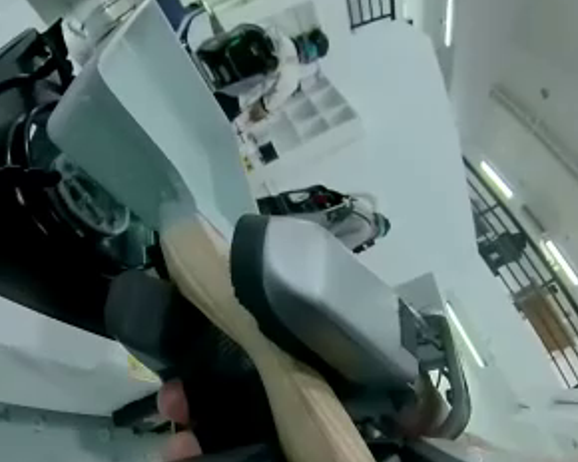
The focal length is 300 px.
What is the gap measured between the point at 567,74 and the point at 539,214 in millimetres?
3197

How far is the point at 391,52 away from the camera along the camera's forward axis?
3.82 metres

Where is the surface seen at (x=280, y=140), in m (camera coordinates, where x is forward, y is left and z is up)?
(3.360, 0.111, 0.996)

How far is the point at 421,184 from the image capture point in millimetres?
2786

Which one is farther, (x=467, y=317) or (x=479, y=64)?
(x=479, y=64)

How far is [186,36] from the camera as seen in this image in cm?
311.9

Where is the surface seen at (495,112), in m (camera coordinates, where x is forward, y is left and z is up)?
(5.948, -4.605, 2.980)

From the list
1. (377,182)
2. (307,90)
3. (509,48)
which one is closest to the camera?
(377,182)

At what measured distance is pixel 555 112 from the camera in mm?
4392

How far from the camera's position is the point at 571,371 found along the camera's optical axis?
2633 mm

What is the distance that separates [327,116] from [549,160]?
514.9cm

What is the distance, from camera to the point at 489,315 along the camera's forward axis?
3.65 m

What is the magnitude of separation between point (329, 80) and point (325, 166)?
1.18 metres

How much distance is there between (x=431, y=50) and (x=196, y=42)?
9.677 feet

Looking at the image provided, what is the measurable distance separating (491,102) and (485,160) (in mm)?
1512

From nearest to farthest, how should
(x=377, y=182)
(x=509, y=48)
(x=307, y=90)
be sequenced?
(x=377, y=182)
(x=307, y=90)
(x=509, y=48)

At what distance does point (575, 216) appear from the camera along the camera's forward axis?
4.56m

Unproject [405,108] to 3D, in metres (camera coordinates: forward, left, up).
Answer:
(3.277, -1.284, 1.459)

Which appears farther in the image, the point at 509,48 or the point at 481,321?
the point at 509,48

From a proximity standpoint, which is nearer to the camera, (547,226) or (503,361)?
(503,361)

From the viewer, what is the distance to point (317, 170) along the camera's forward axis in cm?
322.9

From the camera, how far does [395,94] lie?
341.9 centimetres

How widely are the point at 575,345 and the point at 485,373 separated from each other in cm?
151.6
